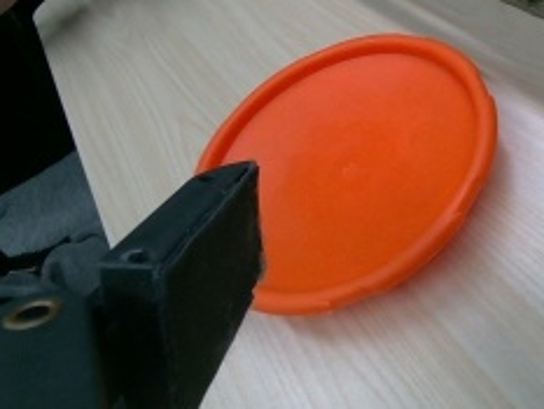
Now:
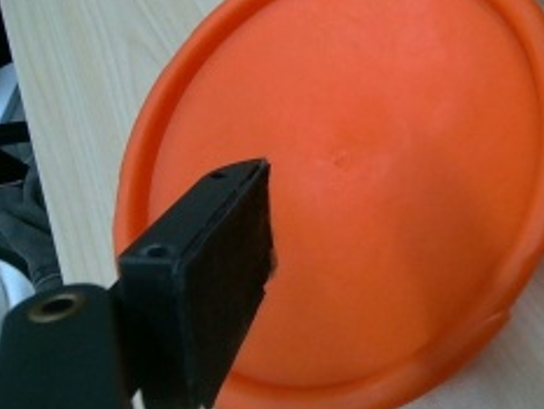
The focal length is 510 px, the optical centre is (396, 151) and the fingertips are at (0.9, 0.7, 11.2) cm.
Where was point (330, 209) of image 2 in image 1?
[335, 205]
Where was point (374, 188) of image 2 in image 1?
[366, 187]
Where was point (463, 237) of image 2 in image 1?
[427, 198]
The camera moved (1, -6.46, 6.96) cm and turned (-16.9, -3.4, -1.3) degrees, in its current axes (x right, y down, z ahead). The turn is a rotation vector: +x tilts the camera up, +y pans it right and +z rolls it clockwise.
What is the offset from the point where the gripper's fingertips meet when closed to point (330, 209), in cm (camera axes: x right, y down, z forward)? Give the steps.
In image 1: (335, 205)
Lens distortion: small
Without the rotation = (335, 205) rotated by (16.9, 3.4, 1.3) degrees = (366, 52)
Parallax in y = 52 - 209 = -157 px
Pixels from centre = 52 - 151 = -99 px
Depth = (focal length * move down - pixels from centre * move ahead) / parallax = (510 * (-6.46) - (-99) * 6.96) / (-157) = (-3294.6 - (-689.04)) / (-157) = -2605.56 / (-157) = 16.6 cm
Right of the camera = (x - centre x) * depth / focal length = (330 - 396) * 16.6 / 510 = -2.1 cm
Down from the camera = (y - centre y) * depth / focal length = (209 - 151) * 16.6 / 510 = 1.9 cm
Offset = (right, down, depth) - fingertips = (-2.1, 1.9, 16.6) - (0.9, 0.7, 11.2) = (-3.0, 1.2, 5.4) cm
Is that point where the fingertips would close? no
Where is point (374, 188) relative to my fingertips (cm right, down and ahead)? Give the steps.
In image 1: (366, 187)
Lens distortion: small
Without the rotation = (366, 187) rotated by (16.9, 3.4, 1.3) degrees = (397, 34)
Parallax in y = 34 - 188 = -154 px
Pixels from centre = 34 - 151 = -117 px
Depth = (focal length * move down - pixels from centre * move ahead) / parallax = (510 * (-6.46) - (-117) * 6.96) / (-154) = (-3294.6 - (-814.32)) / (-154) = -2480.28 / (-154) = 16.1 cm
Right of the camera = (x - centre x) * depth / focal length = (374 - 396) * 16.1 / 510 = -0.7 cm
Down from the camera = (y - centre y) * depth / focal length = (188 - 151) * 16.1 / 510 = 1.2 cm
Offset = (right, down, depth) - fingertips = (-0.7, 1.2, 16.1) - (0.9, 0.7, 11.2) = (-1.6, 0.5, 4.9) cm
Is that point where the fingertips would close? no
